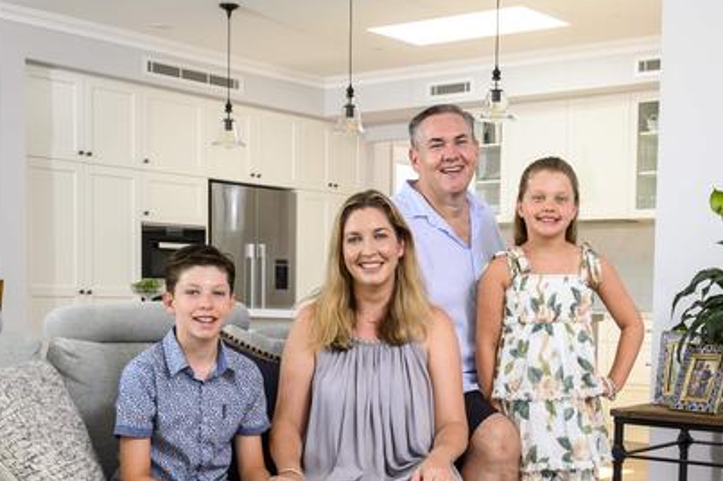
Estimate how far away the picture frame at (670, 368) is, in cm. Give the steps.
Opposite edges: (672, 331), (663, 405)
True span ~ 24.5 cm
Span in pixels = sqrt((672 - 663)**2 + (405 - 331)**2) = 75 px
Focal length ~ 1180 px
Distance = focal length * true span / span in pixels = 1180 * 24.5 / 75 = 385.5 cm
